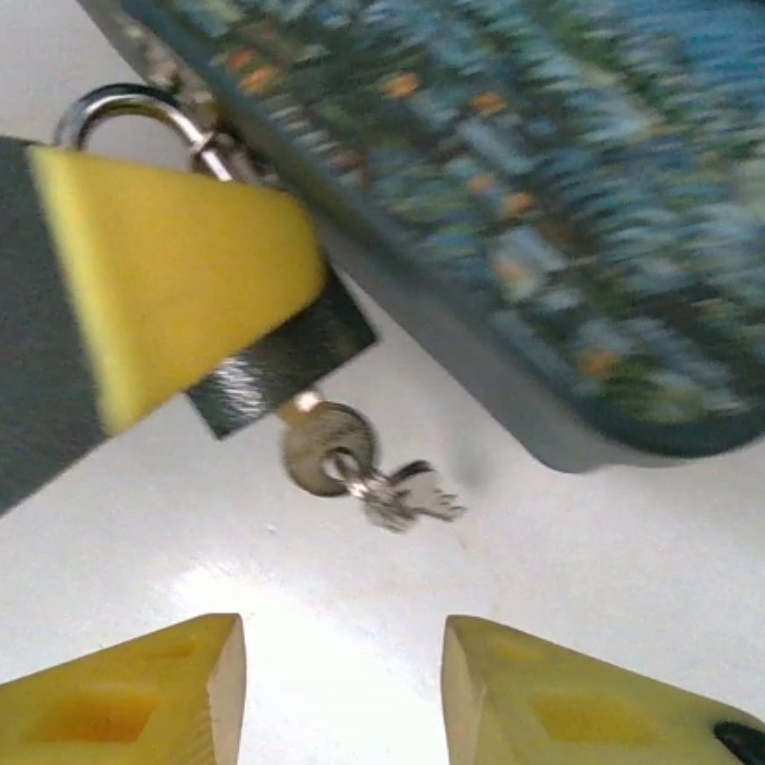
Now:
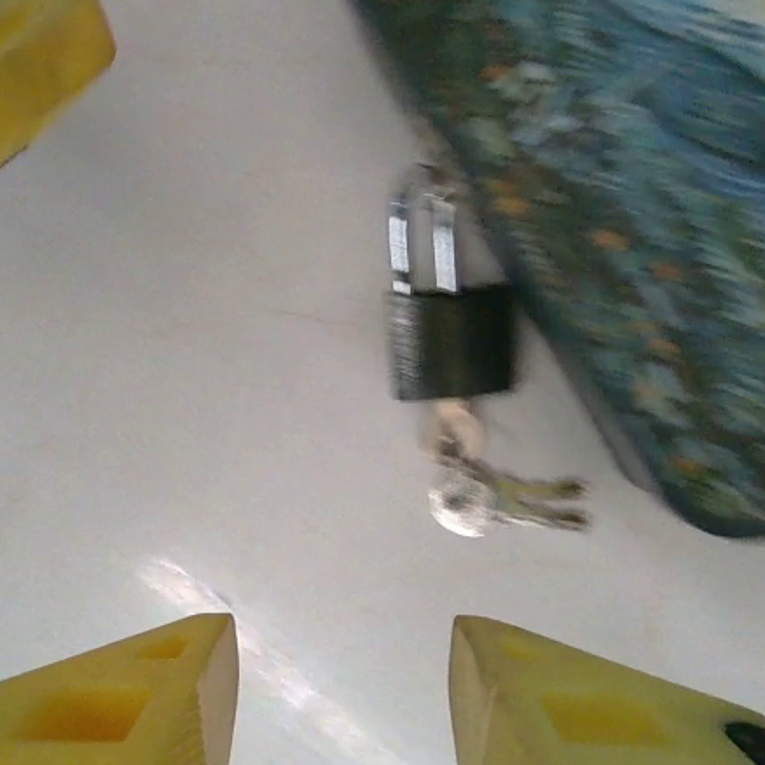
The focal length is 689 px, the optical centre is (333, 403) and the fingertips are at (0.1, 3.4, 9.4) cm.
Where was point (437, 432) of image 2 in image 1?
[318, 451]
